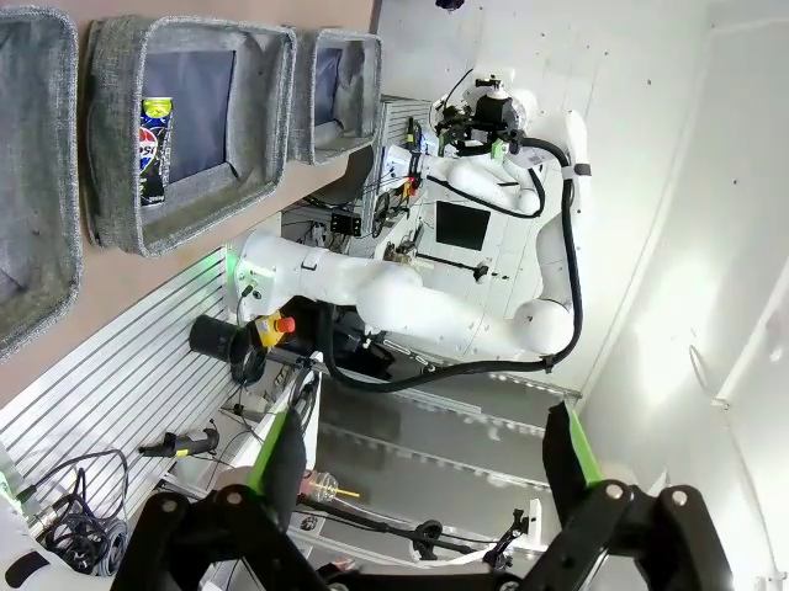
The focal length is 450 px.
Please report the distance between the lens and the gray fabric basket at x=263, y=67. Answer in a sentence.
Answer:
The distance from the camera to the gray fabric basket at x=263, y=67 is 511 mm.
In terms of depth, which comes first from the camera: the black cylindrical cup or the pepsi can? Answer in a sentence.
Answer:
Of the black cylindrical cup and the pepsi can, the lower depth value goes to the pepsi can.
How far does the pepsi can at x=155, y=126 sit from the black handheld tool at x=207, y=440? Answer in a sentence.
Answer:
The estimated distance from the pepsi can at x=155, y=126 to the black handheld tool at x=207, y=440 is 775 mm.
